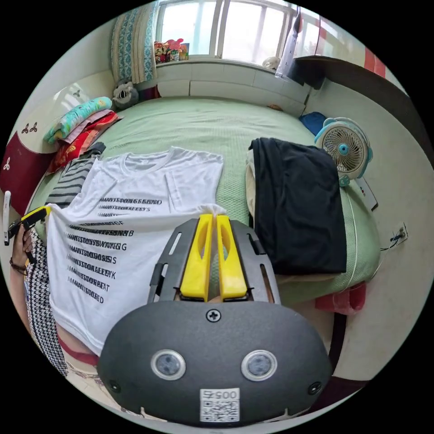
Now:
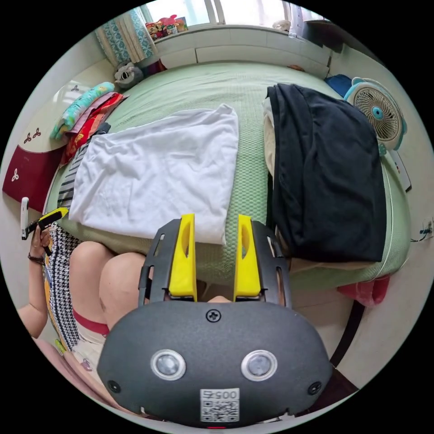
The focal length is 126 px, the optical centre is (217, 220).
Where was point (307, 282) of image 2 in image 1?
[284, 297]
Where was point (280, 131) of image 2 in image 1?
[260, 182]
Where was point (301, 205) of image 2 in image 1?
[274, 238]
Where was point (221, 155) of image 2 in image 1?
[209, 196]
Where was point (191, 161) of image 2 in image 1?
[184, 199]
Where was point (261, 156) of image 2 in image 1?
[243, 198]
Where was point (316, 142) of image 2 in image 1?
[285, 191]
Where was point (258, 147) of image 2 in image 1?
[241, 190]
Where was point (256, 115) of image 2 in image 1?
[239, 161]
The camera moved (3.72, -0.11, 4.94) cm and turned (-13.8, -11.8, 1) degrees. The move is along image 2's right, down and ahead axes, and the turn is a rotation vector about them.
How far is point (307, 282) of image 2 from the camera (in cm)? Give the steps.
Same point in image 1: (284, 297)
Lens distortion: too large to triangulate
Depth by eye: about 20.2 cm
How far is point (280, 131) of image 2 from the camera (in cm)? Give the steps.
Same point in image 1: (260, 182)
Lens distortion: too large to triangulate
Depth by eye: about 14.9 cm
